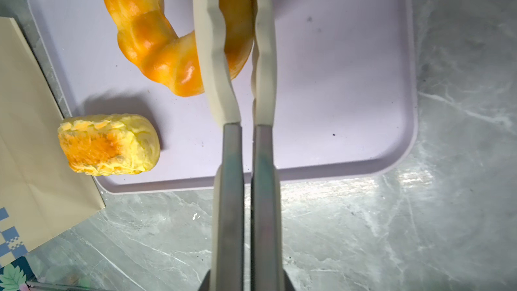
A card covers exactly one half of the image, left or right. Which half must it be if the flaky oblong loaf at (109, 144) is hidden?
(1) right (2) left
2
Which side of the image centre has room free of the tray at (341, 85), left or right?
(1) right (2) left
2
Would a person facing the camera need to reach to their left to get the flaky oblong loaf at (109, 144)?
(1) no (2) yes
1
